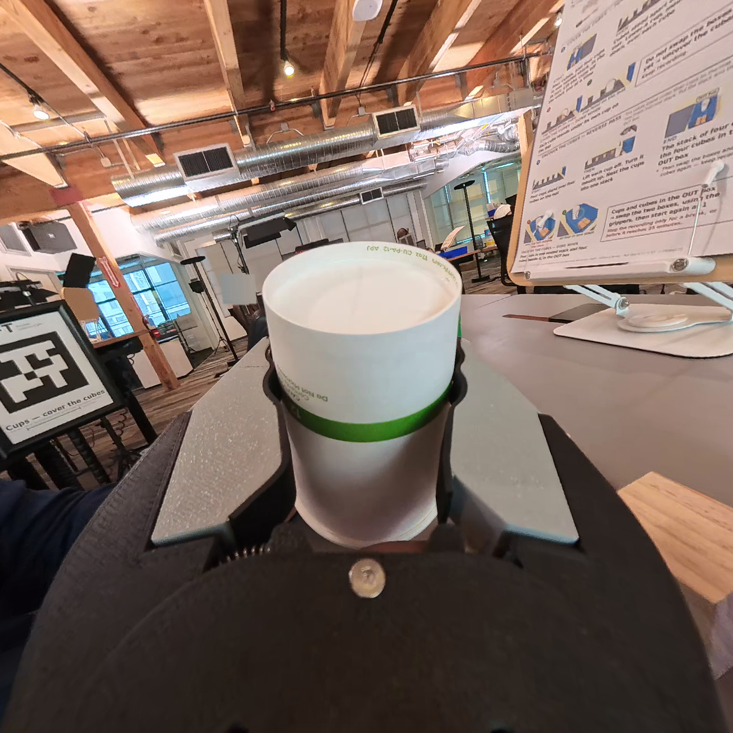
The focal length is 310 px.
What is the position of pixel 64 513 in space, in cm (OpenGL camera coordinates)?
(-31.4, -15.3, -32.0)

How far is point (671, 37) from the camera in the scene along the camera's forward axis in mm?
320

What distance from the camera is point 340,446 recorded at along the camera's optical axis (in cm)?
10.0

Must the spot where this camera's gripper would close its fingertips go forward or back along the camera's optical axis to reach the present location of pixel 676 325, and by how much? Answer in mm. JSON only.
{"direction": "forward", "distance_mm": 256}

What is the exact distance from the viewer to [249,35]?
10.112 feet

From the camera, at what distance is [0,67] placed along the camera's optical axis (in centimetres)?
256.5

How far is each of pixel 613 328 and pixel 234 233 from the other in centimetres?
175.2

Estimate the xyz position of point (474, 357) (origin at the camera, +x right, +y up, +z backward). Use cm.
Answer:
(4.1, 0.4, -11.6)

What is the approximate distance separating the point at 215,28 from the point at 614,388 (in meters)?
3.854

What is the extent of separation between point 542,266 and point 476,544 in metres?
0.498

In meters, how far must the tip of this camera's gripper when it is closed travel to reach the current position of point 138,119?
5.250

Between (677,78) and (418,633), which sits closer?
(418,633)

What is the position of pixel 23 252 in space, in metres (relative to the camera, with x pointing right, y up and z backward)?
(-4.987, 1.662, -4.471)

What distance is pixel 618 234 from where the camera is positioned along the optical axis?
363 millimetres

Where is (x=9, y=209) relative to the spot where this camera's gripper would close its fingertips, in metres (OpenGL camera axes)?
(-4.581, 2.008, -3.797)

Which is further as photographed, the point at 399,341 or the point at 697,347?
the point at 697,347

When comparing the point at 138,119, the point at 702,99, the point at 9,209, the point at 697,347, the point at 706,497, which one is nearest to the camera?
the point at 706,497

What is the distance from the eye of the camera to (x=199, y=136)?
4148 mm

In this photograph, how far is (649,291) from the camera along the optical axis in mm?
2548

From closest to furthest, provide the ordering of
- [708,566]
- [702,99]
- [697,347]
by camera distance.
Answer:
[708,566] → [702,99] → [697,347]

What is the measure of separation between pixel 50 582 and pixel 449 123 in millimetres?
6136

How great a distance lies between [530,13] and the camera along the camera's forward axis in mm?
3765

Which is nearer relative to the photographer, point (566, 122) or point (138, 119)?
point (566, 122)

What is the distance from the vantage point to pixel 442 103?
4946 mm

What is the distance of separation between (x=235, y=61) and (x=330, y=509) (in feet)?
13.768

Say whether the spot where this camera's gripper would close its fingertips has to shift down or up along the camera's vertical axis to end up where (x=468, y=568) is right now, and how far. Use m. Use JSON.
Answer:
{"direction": "down", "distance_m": 0.048}
